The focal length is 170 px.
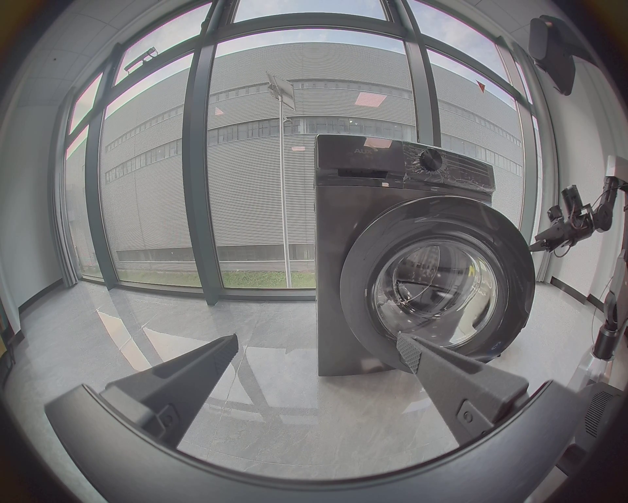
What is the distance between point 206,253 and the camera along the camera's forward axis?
1003 mm

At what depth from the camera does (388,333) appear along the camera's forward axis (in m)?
0.467

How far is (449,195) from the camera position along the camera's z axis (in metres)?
0.356

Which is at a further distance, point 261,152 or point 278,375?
point 261,152

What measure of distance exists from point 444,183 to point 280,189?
2.799 feet

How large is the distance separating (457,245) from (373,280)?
0.280 meters

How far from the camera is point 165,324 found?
2.702ft

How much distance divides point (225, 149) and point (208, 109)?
338mm

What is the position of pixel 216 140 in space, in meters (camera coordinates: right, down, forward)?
(-0.617, -0.708, 0.874)

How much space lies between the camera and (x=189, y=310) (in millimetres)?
988

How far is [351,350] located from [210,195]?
1169 millimetres

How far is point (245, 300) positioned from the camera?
1.140 m

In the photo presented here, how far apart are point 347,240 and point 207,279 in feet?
3.315

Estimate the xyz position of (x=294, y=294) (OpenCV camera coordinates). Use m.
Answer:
(-0.134, 0.294, 1.154)

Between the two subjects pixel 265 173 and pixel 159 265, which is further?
pixel 159 265

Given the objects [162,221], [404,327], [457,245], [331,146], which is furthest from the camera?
[162,221]

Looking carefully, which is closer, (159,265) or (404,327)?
(404,327)

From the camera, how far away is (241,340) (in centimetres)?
79.4

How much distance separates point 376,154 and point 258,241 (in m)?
0.915

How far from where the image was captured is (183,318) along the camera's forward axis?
2.966 ft

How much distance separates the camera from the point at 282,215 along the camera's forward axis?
103.4 centimetres

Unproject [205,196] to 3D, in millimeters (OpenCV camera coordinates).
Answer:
(-700, -360, 965)

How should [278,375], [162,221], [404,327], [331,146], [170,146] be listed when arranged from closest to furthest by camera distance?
[331,146]
[404,327]
[278,375]
[170,146]
[162,221]
